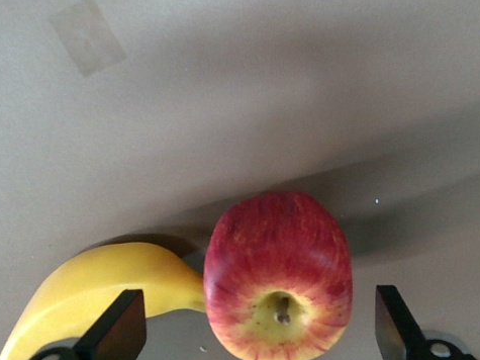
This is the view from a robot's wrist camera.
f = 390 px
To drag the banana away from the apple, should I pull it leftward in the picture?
yes

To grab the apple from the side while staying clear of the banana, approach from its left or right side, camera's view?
right

